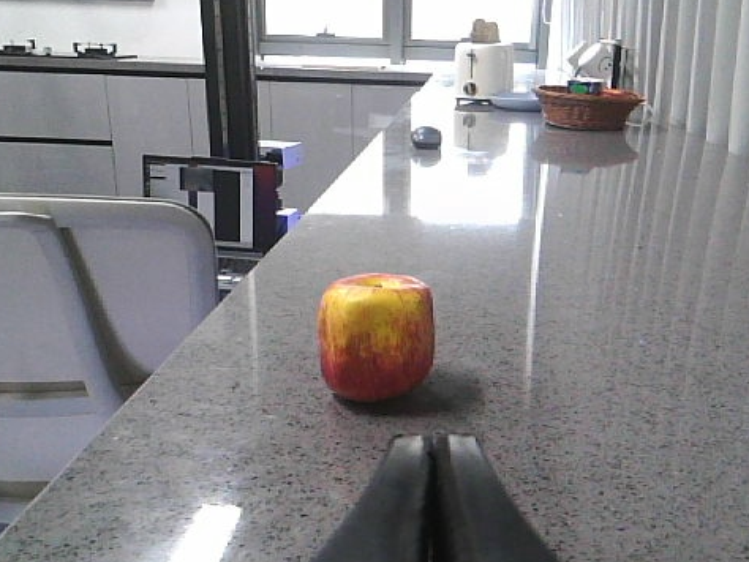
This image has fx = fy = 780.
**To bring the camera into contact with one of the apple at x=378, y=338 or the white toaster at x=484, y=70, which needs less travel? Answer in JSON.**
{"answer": "the apple"}

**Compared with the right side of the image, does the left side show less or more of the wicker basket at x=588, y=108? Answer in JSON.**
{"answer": "less"}

